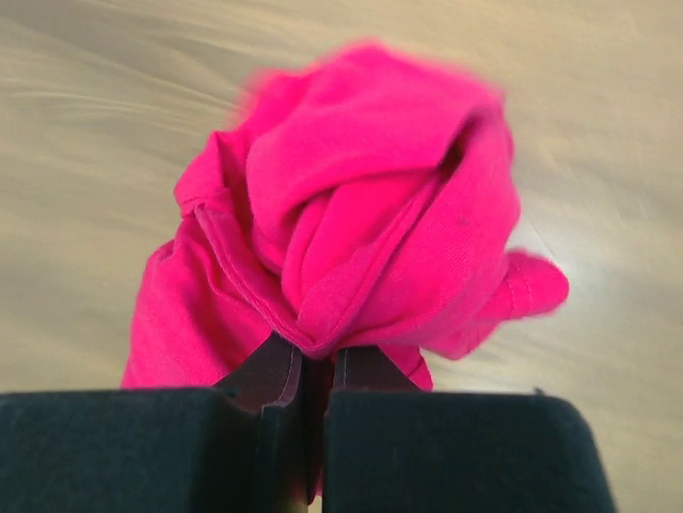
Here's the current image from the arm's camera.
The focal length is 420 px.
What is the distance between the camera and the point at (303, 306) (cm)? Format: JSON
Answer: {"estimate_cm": 10.6}
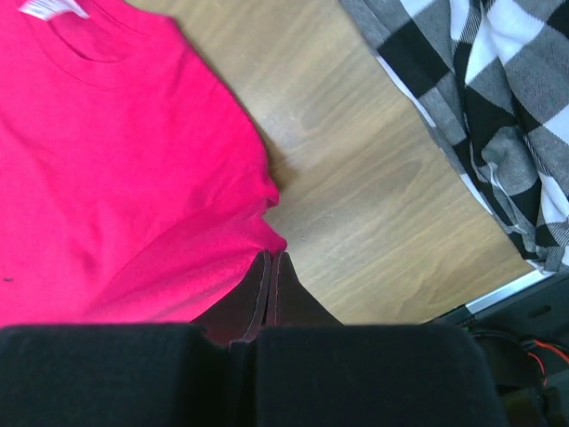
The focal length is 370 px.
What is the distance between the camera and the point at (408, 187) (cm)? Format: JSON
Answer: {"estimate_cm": 27.3}
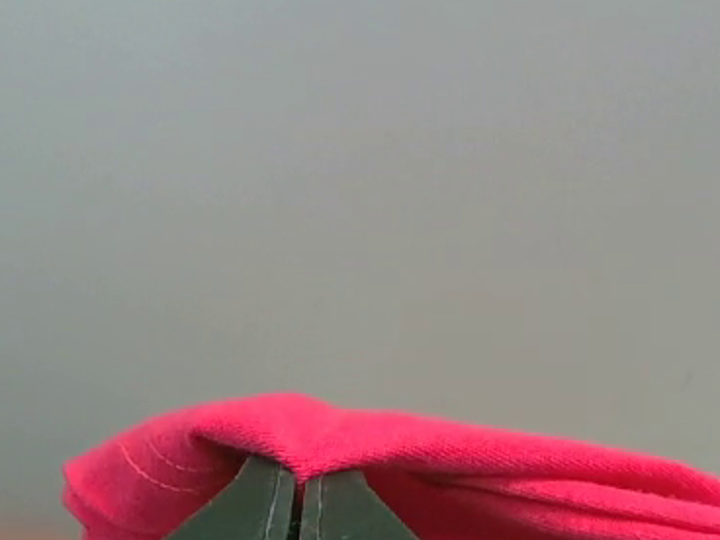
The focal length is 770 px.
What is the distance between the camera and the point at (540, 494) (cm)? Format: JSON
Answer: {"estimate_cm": 13.6}
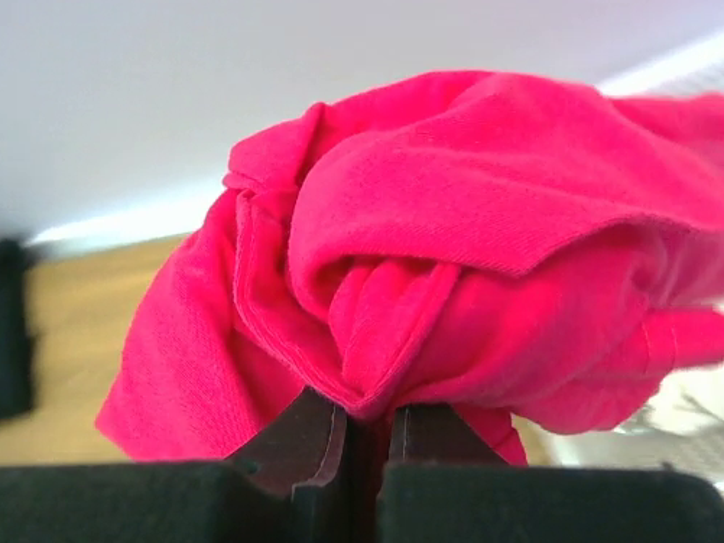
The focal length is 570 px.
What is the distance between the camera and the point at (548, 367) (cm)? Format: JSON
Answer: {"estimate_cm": 10.9}
